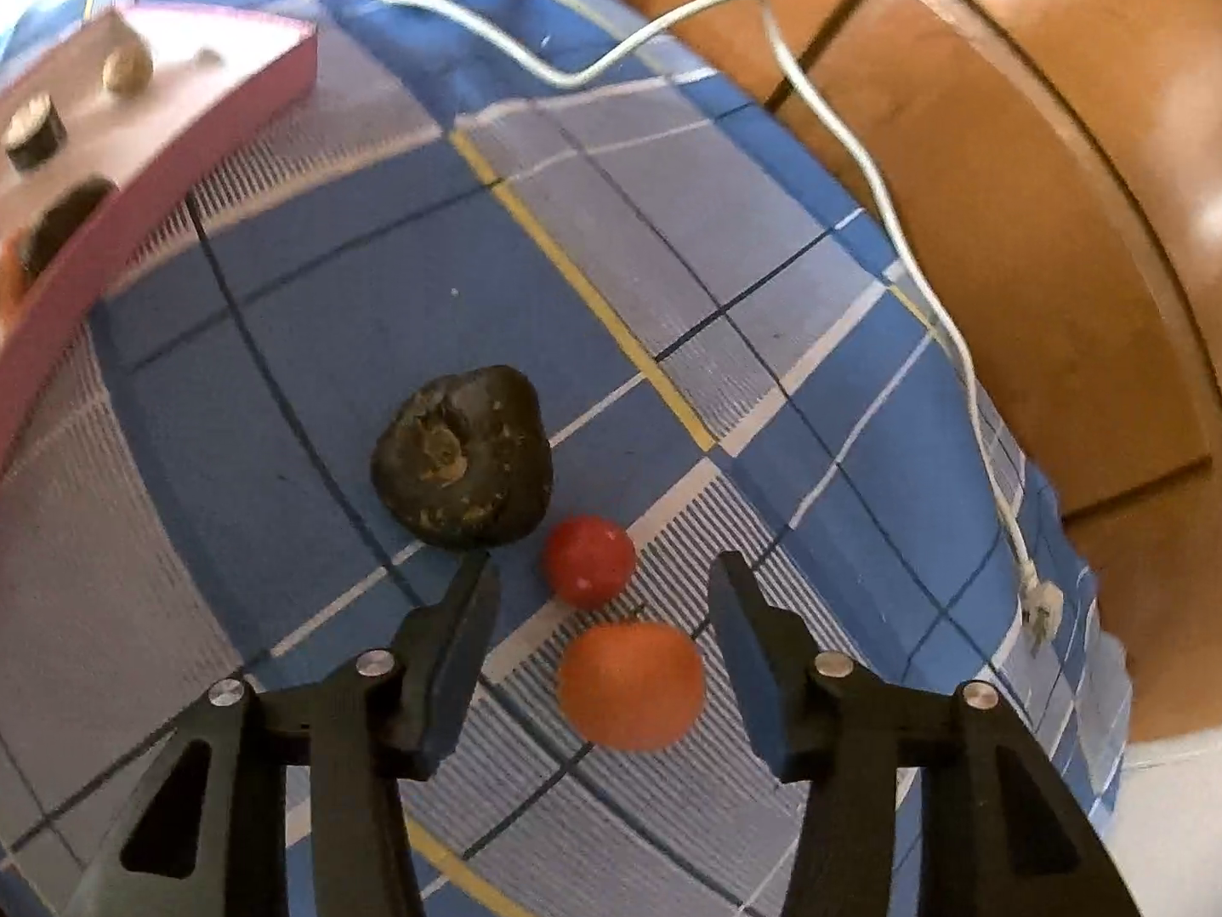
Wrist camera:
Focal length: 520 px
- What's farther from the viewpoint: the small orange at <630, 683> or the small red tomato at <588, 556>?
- Out of the small orange at <630, 683> and the small red tomato at <588, 556>, the one further from the camera is the small red tomato.
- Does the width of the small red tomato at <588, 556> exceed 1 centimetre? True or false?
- True
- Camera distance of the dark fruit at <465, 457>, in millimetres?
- The dark fruit at <465, 457> appears at a camera distance of 122 millimetres.
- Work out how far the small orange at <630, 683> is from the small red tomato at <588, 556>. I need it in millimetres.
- From the small orange at <630, 683> to the small red tomato at <588, 556> it is 35 millimetres.
